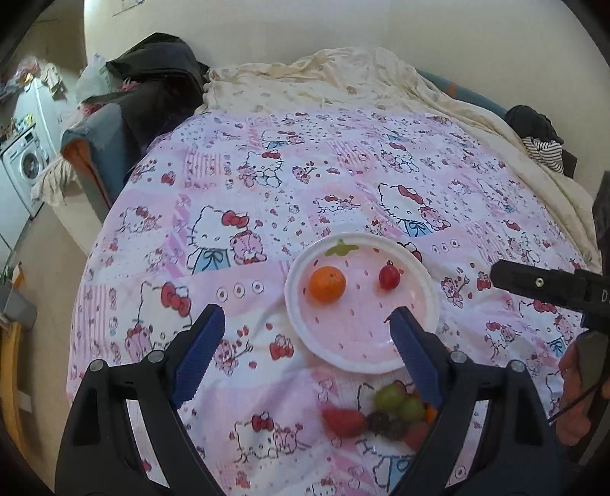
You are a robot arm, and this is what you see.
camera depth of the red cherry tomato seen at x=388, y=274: 297mm
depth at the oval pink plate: 264mm
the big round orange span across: 44mm
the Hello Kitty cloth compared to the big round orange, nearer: the big round orange
